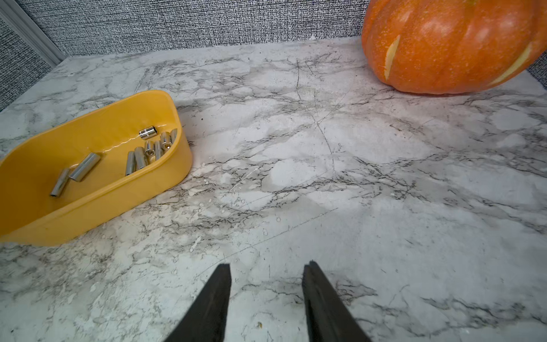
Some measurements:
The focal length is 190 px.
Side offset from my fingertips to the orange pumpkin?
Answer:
I'd say 21.3 cm to the right.
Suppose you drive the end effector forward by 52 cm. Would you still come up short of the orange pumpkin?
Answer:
nope
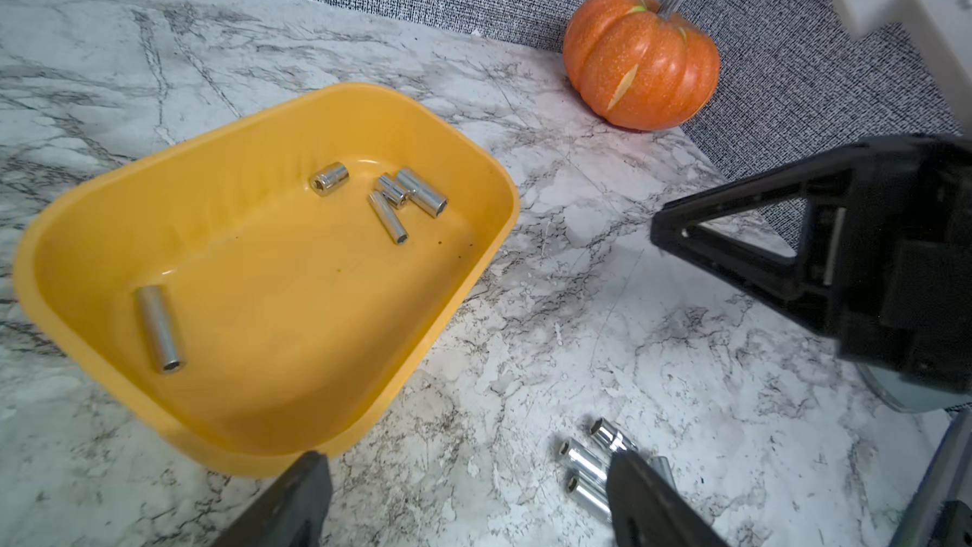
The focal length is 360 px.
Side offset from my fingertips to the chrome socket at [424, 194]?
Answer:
I'd say 3.0 cm to the left.
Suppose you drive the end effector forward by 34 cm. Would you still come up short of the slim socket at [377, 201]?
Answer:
nope
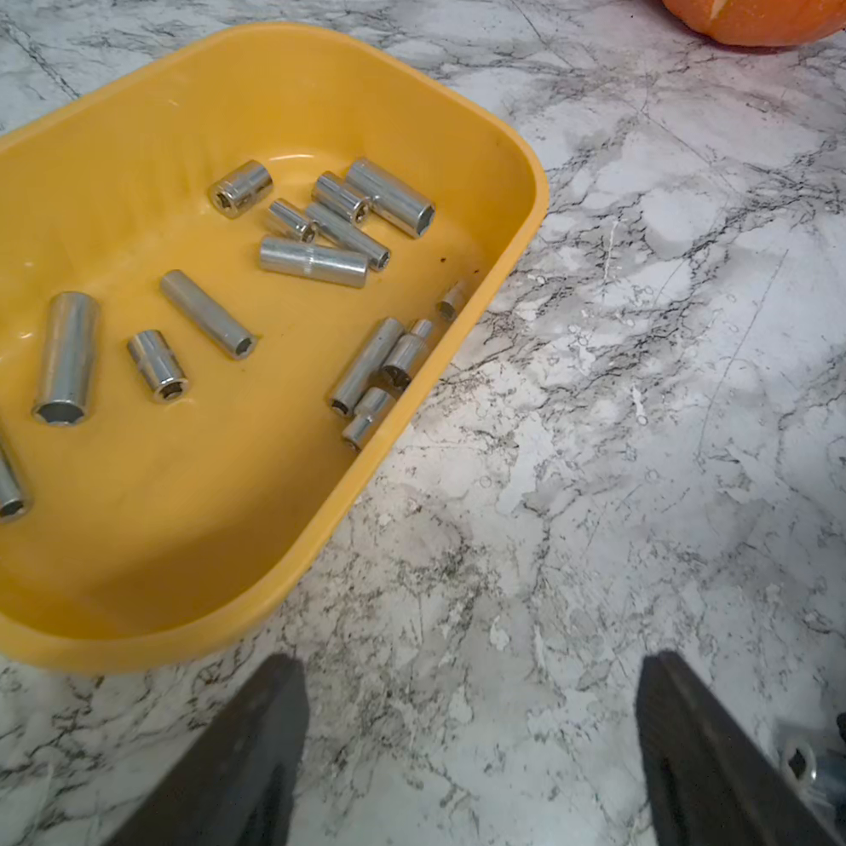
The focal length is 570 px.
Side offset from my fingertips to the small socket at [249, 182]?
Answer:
I'd say 9.9 cm to the left.
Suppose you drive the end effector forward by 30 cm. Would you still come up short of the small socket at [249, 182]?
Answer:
nope
